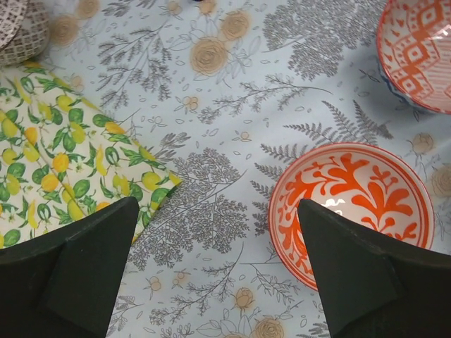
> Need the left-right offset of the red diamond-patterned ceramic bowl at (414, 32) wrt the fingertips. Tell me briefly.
Roughly 6.7 inches right for the red diamond-patterned ceramic bowl at (414, 32).
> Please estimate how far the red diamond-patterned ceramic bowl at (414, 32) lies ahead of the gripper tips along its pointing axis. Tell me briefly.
Roughly 6.5 inches ahead of the tips.
